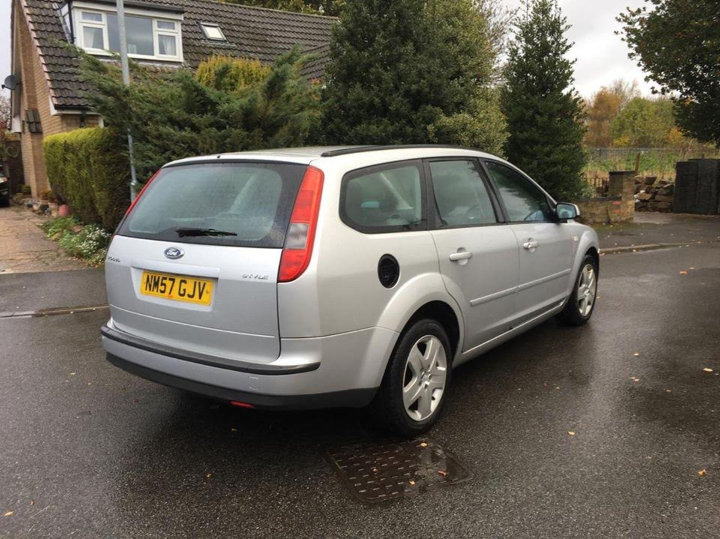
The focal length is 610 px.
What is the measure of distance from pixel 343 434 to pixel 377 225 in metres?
1.30

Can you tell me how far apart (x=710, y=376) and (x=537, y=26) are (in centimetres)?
1053

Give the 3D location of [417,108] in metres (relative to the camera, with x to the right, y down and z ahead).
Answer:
(0.96, -2.68, 10.18)

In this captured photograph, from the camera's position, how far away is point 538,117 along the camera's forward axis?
12.8 m

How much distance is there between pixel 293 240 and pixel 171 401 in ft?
6.27

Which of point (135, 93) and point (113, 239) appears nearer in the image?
point (113, 239)

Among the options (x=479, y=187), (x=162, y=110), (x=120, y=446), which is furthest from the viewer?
(x=162, y=110)

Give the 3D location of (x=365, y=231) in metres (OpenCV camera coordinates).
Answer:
(0.03, -0.20, 3.26)

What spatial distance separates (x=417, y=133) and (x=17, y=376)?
7.07m

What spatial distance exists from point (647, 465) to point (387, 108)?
25.4 ft

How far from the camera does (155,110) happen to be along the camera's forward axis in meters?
8.51

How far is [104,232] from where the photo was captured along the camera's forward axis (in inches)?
404

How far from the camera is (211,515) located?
9.37 ft

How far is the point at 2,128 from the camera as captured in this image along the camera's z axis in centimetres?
2778

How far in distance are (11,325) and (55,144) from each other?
9034 mm

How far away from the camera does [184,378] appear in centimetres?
323

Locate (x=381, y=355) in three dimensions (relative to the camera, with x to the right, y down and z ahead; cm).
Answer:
(11, 46, 325)

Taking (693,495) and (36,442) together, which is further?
(36,442)

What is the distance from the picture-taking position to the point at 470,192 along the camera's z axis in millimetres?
4309

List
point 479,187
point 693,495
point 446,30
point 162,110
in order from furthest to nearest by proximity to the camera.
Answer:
point 446,30 > point 162,110 > point 479,187 > point 693,495

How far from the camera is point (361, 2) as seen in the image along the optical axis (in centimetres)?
985

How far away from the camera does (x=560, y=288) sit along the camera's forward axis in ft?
17.3

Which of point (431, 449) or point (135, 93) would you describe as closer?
point (431, 449)
